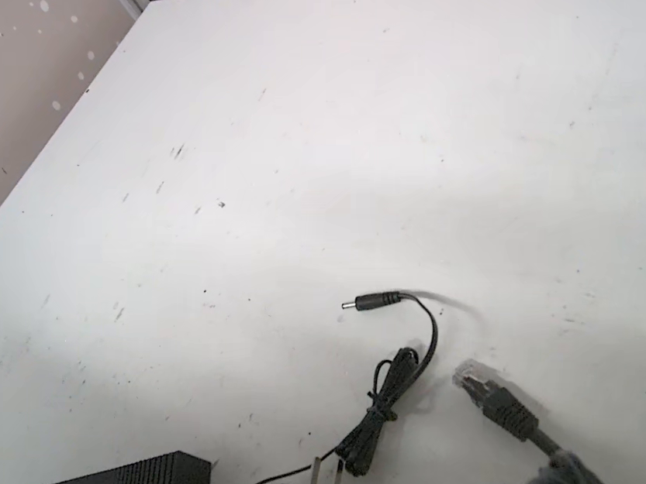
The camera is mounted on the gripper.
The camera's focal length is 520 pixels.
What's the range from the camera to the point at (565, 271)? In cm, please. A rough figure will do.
about 26cm
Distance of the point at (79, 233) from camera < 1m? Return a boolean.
true
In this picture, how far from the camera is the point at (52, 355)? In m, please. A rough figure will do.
about 0.41m
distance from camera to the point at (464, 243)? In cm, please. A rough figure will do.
about 29cm
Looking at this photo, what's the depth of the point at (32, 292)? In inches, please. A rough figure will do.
about 19in
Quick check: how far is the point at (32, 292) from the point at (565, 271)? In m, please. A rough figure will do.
about 0.44m
